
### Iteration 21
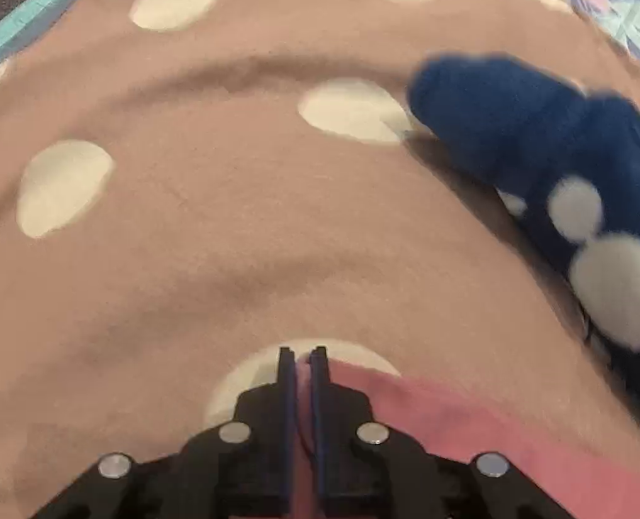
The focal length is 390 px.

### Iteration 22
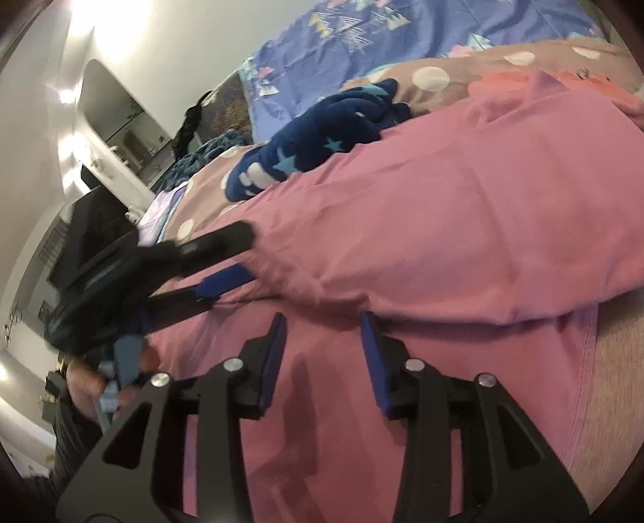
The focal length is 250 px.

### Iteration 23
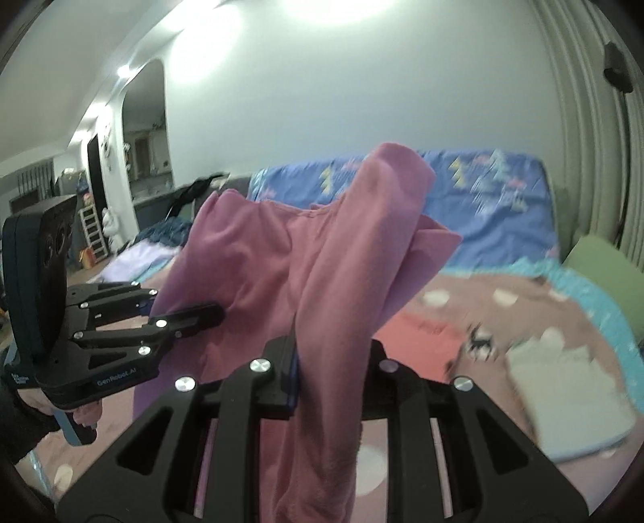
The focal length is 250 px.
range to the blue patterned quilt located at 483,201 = 32.9 in
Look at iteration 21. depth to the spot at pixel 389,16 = 9.9 in
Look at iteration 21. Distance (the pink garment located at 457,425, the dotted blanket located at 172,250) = 5.3 in
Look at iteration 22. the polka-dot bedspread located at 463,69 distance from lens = 11.8 in
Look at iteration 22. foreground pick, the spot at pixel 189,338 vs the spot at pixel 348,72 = the spot at pixel 189,338
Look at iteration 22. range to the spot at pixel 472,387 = 2.4 in
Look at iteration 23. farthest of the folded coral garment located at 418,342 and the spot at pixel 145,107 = the spot at pixel 145,107
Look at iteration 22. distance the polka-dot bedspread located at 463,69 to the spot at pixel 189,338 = 22.9 in
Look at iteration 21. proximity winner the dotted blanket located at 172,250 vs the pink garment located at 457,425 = the pink garment
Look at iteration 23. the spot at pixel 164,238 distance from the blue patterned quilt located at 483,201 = 60.5 in
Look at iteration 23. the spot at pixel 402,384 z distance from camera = 2.8 in
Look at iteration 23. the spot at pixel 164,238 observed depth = 44.6 in
